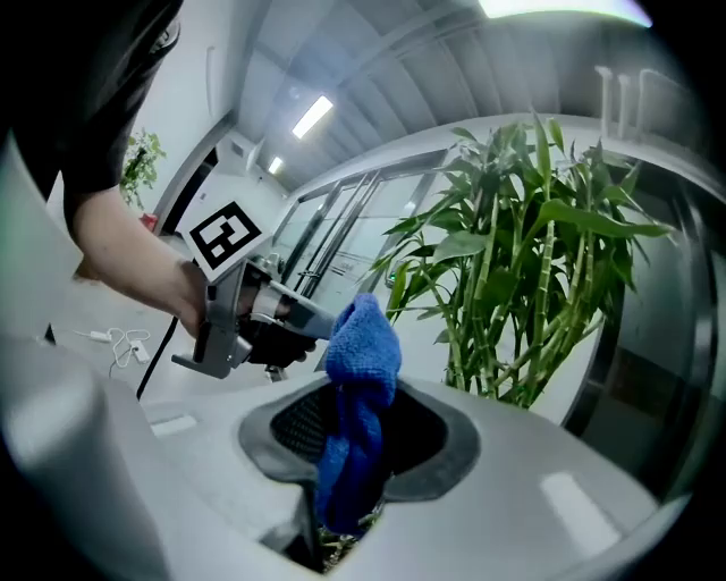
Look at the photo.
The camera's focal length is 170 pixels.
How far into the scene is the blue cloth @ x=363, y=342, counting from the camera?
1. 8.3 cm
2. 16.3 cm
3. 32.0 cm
1

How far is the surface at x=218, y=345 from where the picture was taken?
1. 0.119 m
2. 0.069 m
1

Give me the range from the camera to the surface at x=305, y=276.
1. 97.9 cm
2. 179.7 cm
2

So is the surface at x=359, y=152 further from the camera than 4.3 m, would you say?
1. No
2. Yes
1

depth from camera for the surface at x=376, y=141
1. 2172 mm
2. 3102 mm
1

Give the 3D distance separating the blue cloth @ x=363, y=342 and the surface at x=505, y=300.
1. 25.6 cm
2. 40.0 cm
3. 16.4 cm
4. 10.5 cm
1

